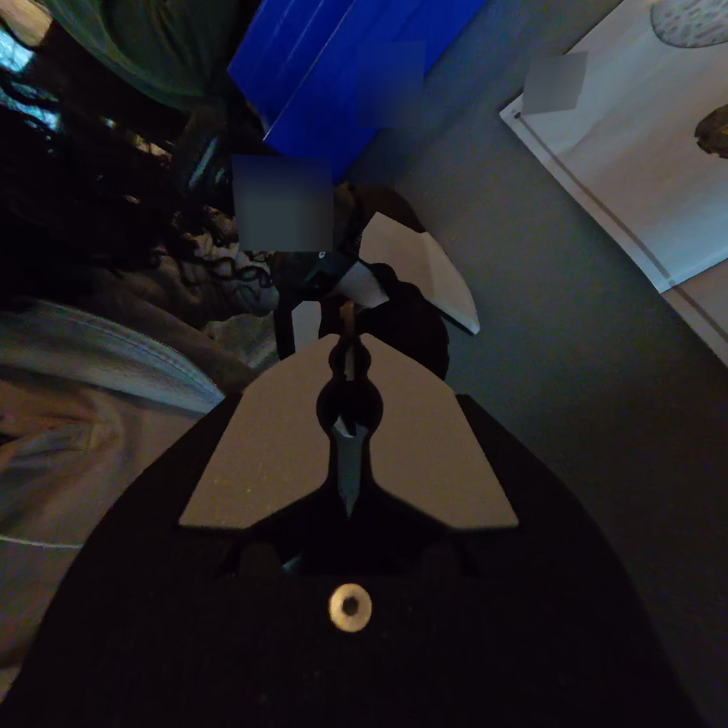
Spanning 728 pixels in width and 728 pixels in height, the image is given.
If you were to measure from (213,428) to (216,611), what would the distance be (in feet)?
0.14

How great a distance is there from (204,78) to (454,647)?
100.5 centimetres

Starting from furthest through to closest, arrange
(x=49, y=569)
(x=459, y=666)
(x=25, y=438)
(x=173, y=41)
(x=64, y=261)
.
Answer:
(x=173, y=41), (x=64, y=261), (x=25, y=438), (x=49, y=569), (x=459, y=666)

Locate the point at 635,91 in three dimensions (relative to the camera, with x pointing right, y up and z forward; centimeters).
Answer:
(16.7, 16.9, 22.4)

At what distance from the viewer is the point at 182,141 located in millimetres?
170

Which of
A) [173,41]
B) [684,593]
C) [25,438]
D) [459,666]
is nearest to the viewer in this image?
[459,666]

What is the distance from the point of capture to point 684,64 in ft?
0.69

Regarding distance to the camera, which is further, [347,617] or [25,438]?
[25,438]

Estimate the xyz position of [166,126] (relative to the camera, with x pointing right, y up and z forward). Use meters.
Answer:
(-0.494, 0.591, 0.862)

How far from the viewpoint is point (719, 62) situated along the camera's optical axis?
19.8 cm

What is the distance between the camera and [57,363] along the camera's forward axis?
0.786 feet

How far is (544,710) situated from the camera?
41 millimetres

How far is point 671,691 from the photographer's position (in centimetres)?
4.7

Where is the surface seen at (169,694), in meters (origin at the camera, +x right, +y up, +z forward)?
(-0.023, -0.039, 0.041)

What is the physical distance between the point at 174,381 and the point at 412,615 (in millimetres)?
278

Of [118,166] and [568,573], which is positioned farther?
[118,166]

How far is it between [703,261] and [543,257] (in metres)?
0.08

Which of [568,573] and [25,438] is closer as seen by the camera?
[568,573]

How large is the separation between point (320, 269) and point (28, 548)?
0.23 meters

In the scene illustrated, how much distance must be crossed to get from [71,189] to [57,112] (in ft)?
0.19

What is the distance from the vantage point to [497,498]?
0.07 m

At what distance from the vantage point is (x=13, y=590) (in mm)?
180

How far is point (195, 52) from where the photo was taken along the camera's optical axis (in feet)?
2.26
